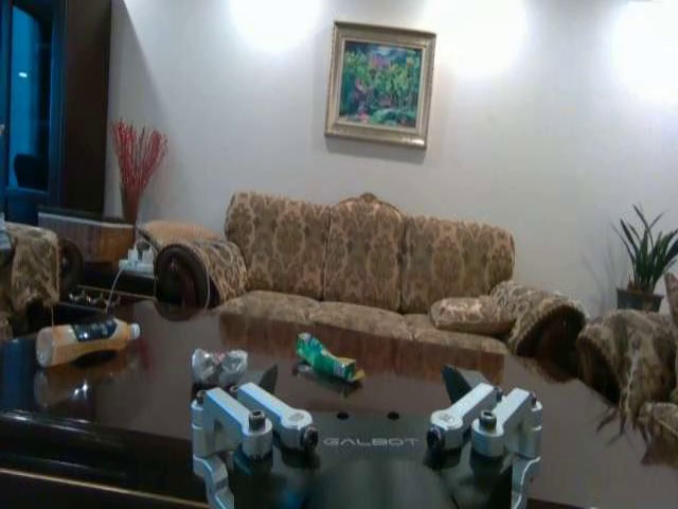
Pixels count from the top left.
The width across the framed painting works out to 0.80 metres.
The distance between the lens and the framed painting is 2.67 metres.
